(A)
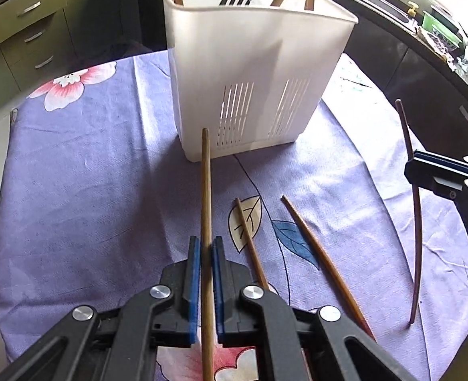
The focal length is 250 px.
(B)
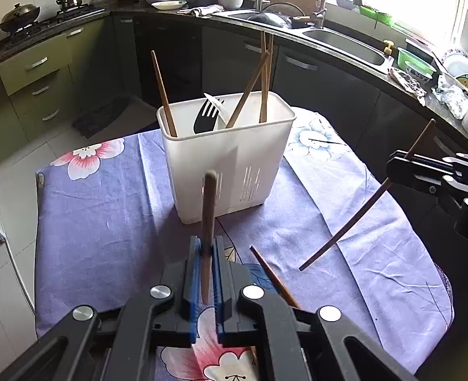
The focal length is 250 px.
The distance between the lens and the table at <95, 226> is 32.2 cm.
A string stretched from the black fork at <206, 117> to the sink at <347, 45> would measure 110.7 cm.
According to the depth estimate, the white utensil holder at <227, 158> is 26.3 cm from the camera.
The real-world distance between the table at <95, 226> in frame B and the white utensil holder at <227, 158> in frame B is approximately 22.4 cm.
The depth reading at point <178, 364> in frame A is 15.6 cm.
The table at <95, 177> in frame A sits 22.3 cm from the camera.
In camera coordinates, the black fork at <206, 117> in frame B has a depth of 27.8 cm.
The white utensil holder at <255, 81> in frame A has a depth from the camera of 17.3 cm.
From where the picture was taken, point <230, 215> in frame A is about 22.5 cm away.
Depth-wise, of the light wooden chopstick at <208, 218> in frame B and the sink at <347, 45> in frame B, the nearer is the light wooden chopstick.
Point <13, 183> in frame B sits 116.6 cm from the camera.
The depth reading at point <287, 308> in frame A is 7.4 cm.
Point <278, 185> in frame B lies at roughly 40.7 cm from the camera.
